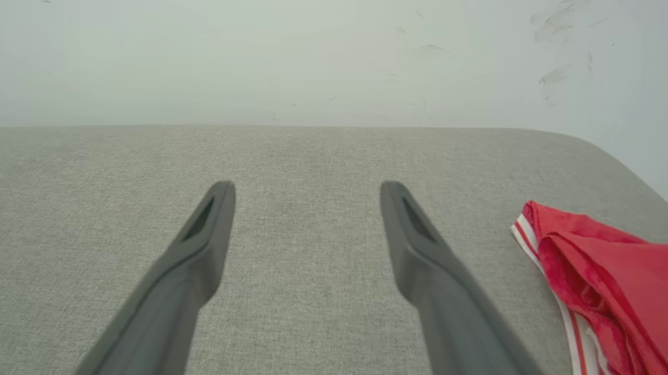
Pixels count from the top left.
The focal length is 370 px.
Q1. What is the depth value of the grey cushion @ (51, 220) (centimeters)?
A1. It's 32.0 centimeters away.

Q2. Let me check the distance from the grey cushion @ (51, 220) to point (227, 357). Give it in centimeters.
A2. 23.0 centimeters

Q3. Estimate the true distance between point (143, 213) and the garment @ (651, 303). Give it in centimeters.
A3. Best guess: 38.1 centimeters.

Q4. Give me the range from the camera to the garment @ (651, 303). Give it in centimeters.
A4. About 22.6 centimeters.

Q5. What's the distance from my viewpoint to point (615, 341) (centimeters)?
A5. Point (615, 341) sits about 21.5 centimeters away.

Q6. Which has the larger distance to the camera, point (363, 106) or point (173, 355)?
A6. I'd go with point (363, 106).

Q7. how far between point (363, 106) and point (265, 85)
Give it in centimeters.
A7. Just about 17.9 centimeters.

